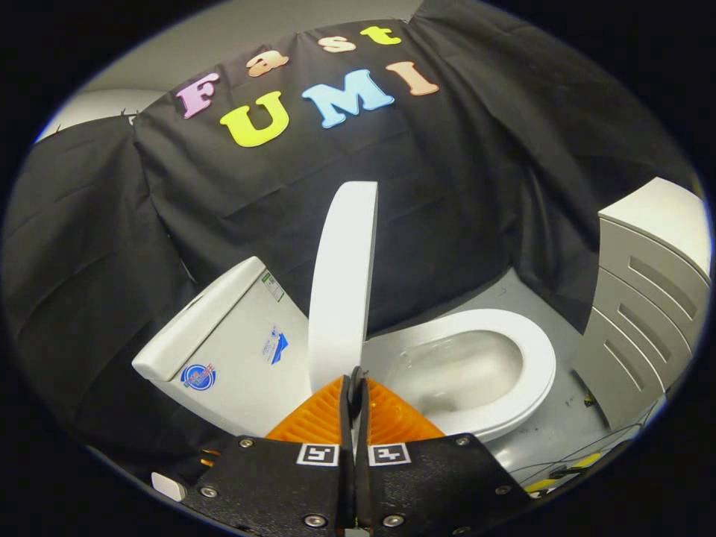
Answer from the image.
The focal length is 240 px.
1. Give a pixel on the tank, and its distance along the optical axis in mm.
<225, 350>, 294 mm
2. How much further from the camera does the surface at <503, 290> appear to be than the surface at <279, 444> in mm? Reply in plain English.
Seen from the camera, the surface at <503, 290> lies further off than the surface at <279, 444> by about 1010 mm.
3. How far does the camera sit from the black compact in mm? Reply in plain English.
This photo doesn't show any black compact.
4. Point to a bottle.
This photo doesn't show any bottle.
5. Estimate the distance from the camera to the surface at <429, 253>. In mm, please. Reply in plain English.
The camera is separated from the surface at <429, 253> by 1126 mm.
